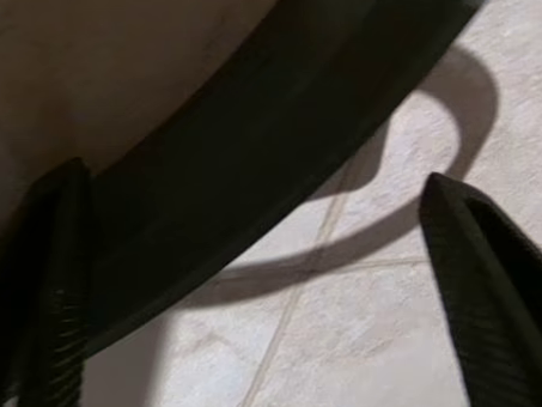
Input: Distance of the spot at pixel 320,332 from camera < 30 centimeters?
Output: yes
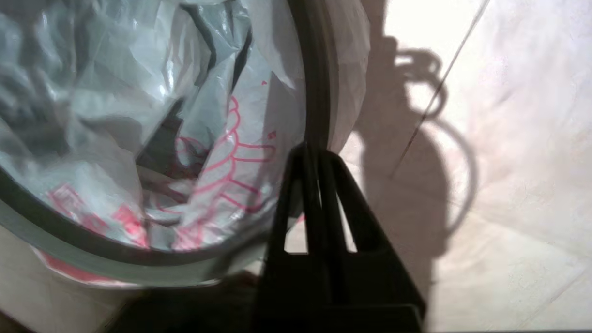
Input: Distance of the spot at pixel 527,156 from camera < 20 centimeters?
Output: no
